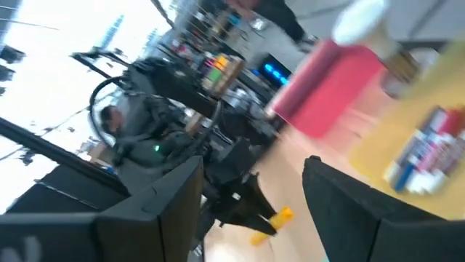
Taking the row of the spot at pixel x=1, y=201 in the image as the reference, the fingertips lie above it.
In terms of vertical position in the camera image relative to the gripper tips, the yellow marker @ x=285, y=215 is further down.
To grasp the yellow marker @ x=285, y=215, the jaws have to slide right.
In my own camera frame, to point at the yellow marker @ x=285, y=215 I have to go down.
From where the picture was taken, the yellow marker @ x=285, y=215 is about 31.8 cm away.
